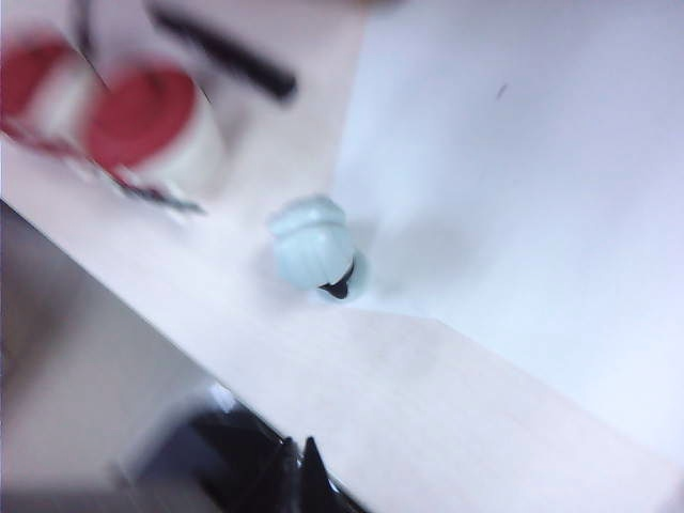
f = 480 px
### How far off is pixel [495, 197] from whoever took this picture?
Options: 5.8 in | 9.9 in | 3.4 in | 2.0 in
9.9 in

### What's the distance from my viewpoint to pixel [91, 50]?
Options: 48.6 in | 14.6 in | 26.7 in | 8.0 in
14.6 in

### Work out how far pixel [317, 143] is from the camera's viewpoint.
Options: 16.3 in | 23.1 in | 11.4 in
11.4 in

### Taking 3.6 in as the threshold, is pixel [315, 265] beyond it from the camera?
Options: No | Yes
Yes

### How far is pixel [373, 130] beyond pixel [452, 437] as seen from the camera?
Options: 4.0 in | 9.3 in | 6.1 in | 2.7 in
2.7 in

### How far away does pixel [601, 96] sit from the point where this was shot?
Options: 20.0 in | 10.1 in
10.1 in

